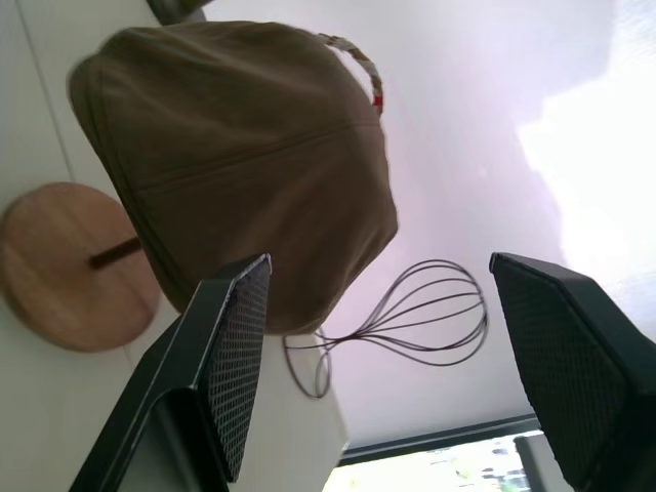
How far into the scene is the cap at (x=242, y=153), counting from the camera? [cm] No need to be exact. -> 19 cm
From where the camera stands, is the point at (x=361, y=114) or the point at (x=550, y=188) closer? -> The point at (x=361, y=114)
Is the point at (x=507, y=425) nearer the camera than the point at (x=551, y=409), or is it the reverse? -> The point at (x=551, y=409)
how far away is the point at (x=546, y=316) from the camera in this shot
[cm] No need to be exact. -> 8 cm
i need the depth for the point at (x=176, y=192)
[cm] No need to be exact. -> 18 cm
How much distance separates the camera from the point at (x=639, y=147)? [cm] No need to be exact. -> 61 cm
